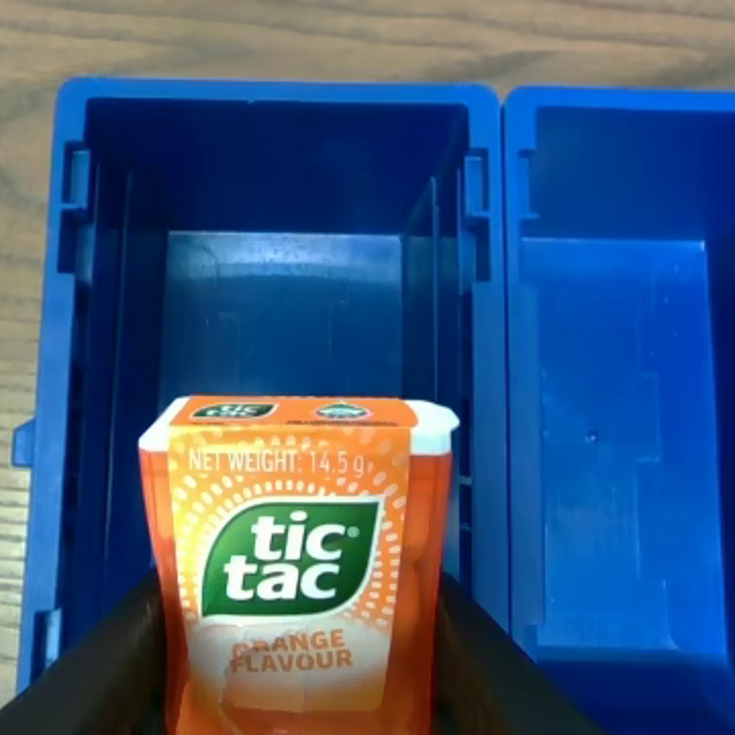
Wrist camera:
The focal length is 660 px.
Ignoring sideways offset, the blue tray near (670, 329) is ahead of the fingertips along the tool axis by 13.4 centimeters.
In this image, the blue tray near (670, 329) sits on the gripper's right.
